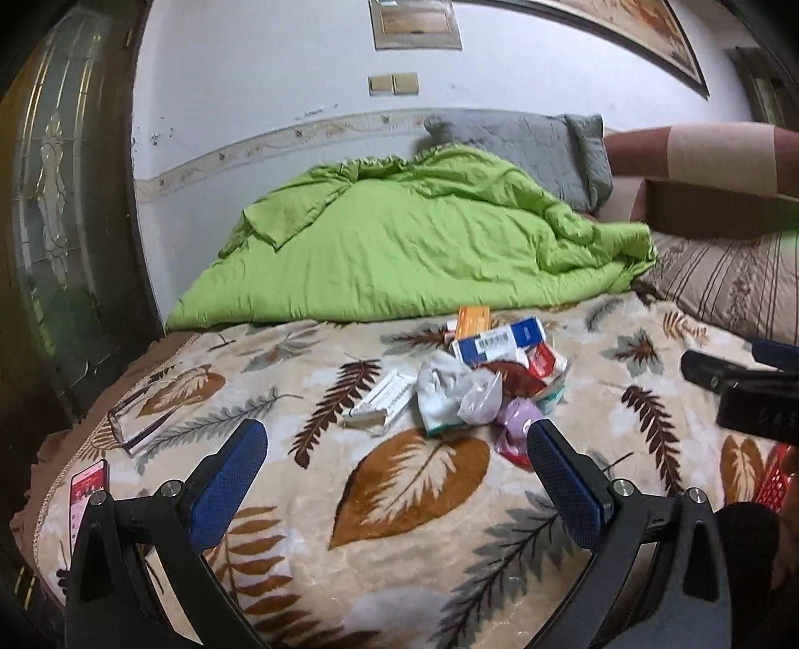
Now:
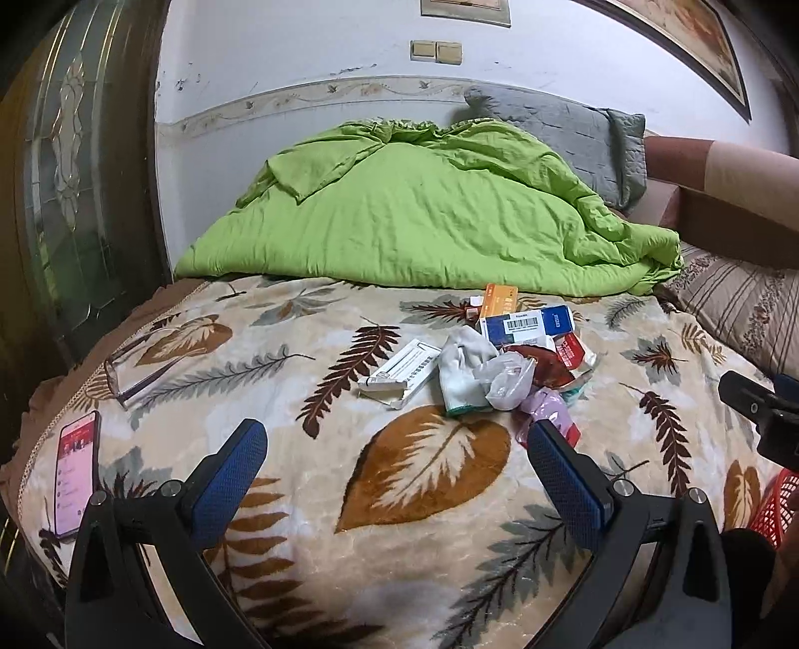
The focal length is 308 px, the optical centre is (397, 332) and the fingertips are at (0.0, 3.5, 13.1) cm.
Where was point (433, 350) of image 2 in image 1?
[412, 377]
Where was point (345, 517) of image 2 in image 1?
[337, 535]
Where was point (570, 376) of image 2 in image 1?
[541, 383]
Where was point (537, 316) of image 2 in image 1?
[506, 332]
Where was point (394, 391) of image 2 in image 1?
[376, 418]
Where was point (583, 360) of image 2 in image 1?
[554, 366]
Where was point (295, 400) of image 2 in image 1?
[287, 436]
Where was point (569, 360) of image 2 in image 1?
[542, 369]
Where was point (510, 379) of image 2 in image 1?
[479, 395]
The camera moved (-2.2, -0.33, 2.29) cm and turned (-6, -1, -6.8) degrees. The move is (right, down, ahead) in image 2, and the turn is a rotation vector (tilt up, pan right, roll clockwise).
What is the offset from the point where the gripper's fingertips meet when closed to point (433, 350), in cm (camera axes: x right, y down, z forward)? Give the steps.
Same point in image 1: (412, 377)
Lens distortion: small
With the camera's turn undone = (412, 377) rotated by (6, 1, 6.8) degrees = (414, 346)
Shift in x = 414 - 433 = -19 px
Pixels from centre = 414 - 397 = 17 px
Depth = (focal length × move right - pixels from centre × move ahead) / shift = (308 × (-2.2) - 17 × 2.29) / (-19) = (-677.6 - 38.93) / (-19) = -716.53 / (-19) = 37.7 cm
Right of the camera = (x - centre x) × depth / focal length = (433 - 397) × 37.7 / 308 = 4.4 cm
Down from the camera = (y - centre y) × depth / focal length = (350 - 332) × 37.7 / 308 = 2.2 cm
Offset = (right, down, depth) - fingertips = (4.4, 2.2, 37.7) - (0.0, 3.5, 13.1) = (4.4, -1.3, 24.6) cm
Between the fingers? no
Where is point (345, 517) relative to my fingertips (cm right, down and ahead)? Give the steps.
Same point in image 1: (337, 535)
Lens distortion: too large to triangulate
Estimated depth ≈ 18.2 cm
Right of the camera ≈ -3.6 cm
Down from the camera ≈ 12.7 cm
Offset = (right, down, depth) - fingertips = (-3.6, 12.7, 18.2) - (0.0, 3.5, 13.1) = (-3.6, 9.2, 5.1) cm
Between the fingers? no
